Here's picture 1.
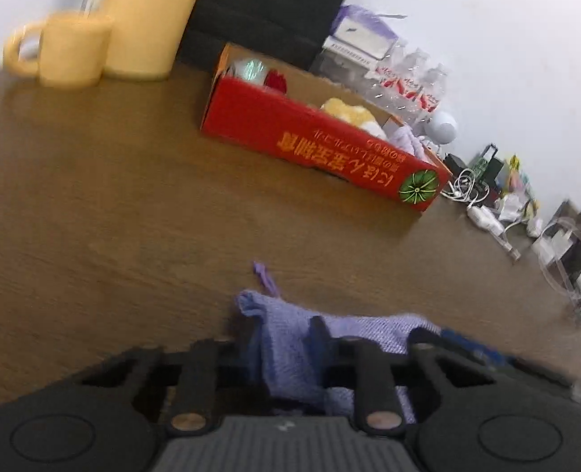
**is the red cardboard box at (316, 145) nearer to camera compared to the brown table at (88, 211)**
nope

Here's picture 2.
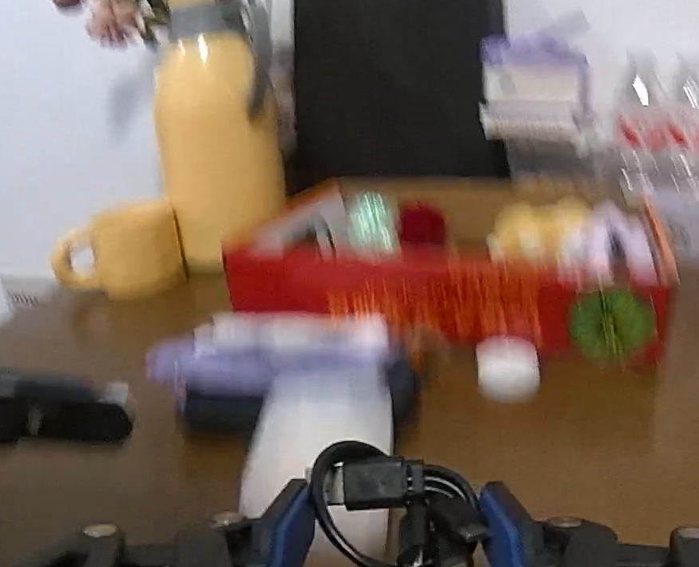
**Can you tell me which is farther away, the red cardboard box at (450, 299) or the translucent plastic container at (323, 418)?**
The red cardboard box is more distant.

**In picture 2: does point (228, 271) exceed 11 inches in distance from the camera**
yep

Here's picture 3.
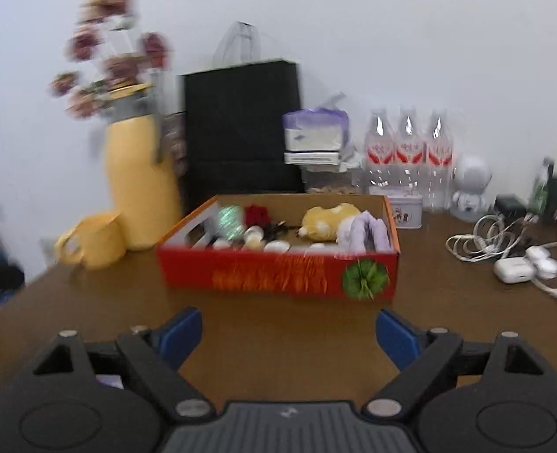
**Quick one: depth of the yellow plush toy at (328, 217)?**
Approximately 21.2 inches.

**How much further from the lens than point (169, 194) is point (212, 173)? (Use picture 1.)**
My estimate is 1.8 inches.

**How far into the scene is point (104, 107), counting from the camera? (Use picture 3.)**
25.3 inches from the camera.

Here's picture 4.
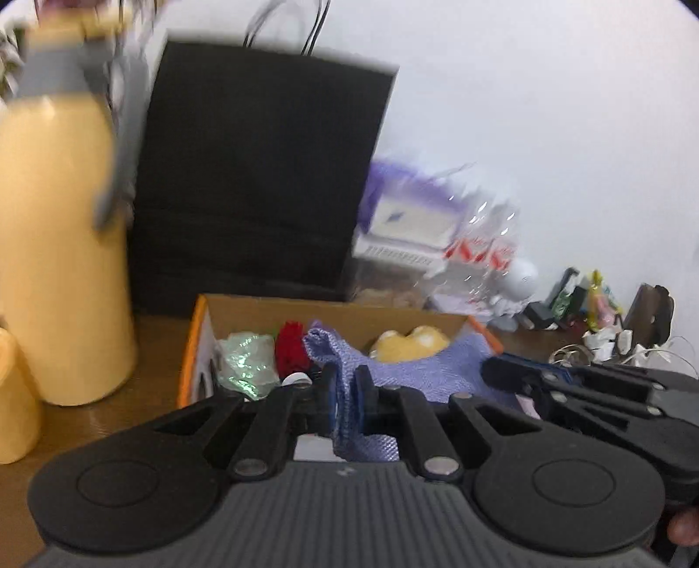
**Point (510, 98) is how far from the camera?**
16.2 inches or so.

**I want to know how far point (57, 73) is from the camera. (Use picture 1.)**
Its depth is about 11.3 inches.

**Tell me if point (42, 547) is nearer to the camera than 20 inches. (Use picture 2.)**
yep

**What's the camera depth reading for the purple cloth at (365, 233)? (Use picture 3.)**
About 16.8 inches from the camera.

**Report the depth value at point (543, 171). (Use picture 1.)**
Around 33.9 inches.

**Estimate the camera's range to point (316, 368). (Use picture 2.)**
Point (316, 368) sits about 12.5 inches away.

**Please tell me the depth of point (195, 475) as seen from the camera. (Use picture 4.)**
Estimated at 2.1 inches.

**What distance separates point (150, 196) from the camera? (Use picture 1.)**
Close to 9.1 inches.

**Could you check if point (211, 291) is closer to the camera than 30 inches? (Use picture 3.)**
yep

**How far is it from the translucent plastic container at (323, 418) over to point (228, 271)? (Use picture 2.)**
approx 8.2 inches

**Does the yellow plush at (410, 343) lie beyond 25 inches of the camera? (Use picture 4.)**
nope

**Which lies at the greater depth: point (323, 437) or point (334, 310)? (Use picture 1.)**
Point (334, 310) is deeper.

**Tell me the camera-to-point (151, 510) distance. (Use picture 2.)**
About 11.0 inches.

